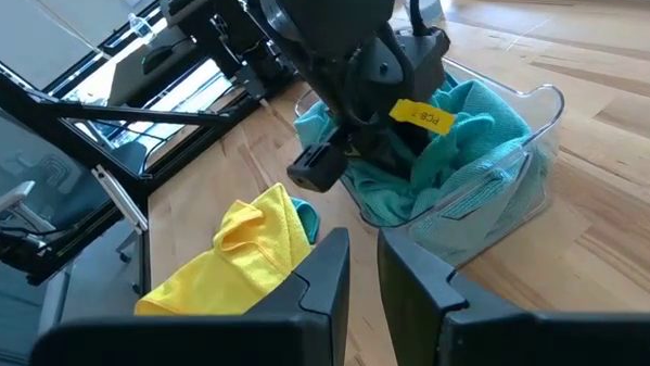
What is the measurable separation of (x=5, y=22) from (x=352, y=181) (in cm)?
384.9

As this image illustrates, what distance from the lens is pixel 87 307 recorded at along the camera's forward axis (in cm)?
219.7

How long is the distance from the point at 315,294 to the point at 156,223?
66.0cm

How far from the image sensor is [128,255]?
2331 millimetres

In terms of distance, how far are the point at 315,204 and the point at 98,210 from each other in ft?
1.88

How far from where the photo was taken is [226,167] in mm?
645

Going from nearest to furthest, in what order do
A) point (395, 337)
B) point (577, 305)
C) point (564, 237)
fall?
point (395, 337), point (577, 305), point (564, 237)

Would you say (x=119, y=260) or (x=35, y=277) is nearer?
(x=35, y=277)

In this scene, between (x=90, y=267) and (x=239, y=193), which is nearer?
(x=239, y=193)

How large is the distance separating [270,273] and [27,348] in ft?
8.87

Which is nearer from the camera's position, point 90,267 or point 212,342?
point 212,342

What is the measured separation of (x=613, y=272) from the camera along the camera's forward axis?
25.1cm

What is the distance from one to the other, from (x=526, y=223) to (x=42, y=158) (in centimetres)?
278.9

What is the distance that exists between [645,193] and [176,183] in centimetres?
70.5

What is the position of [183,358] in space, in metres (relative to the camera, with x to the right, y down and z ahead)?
(-0.014, 0.018, 0.036)

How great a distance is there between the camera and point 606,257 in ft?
0.85

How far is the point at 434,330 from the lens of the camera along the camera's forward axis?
62 millimetres

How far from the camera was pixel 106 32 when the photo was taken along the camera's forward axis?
3196 millimetres

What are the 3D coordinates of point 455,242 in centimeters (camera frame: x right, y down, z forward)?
(10.5, 4.8, 28.1)

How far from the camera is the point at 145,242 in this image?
0.62m

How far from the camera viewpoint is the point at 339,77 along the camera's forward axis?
24.6 centimetres

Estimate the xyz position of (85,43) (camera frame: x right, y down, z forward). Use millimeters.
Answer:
(-2145, -1243, 3164)

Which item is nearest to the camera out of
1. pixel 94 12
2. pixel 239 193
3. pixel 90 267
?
pixel 239 193
